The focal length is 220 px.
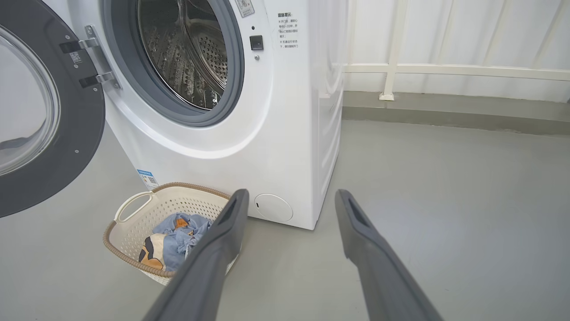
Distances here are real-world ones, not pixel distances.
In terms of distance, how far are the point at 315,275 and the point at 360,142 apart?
0.617m

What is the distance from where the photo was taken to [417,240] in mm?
543

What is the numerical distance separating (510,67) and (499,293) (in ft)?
3.118

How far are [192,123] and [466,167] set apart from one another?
88.0 cm

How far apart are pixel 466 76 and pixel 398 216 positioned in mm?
932

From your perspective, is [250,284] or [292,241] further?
[292,241]

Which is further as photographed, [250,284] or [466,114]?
[466,114]

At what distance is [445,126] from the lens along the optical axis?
3.279 ft

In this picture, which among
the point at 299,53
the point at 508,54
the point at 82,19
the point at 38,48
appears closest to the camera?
the point at 299,53

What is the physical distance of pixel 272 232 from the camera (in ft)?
1.979

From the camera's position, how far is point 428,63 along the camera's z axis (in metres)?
1.022

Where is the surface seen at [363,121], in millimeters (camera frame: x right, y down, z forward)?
(399, -188, 1113)

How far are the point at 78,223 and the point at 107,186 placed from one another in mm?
189

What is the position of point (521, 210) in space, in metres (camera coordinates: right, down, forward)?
(0.651, 0.138, 0.578)

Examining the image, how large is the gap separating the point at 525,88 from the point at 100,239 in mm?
1825

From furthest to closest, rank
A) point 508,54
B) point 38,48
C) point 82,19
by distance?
point 508,54, point 82,19, point 38,48

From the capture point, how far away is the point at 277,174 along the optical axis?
495 millimetres

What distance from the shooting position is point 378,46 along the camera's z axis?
3.455 feet

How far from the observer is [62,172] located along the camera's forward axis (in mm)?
465

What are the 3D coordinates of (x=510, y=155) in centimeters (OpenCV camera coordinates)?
(82.9, -1.4, 77.7)

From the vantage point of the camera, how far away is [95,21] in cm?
44.2

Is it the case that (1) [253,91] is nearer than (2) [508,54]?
Yes

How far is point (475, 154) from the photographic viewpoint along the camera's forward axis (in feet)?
2.639
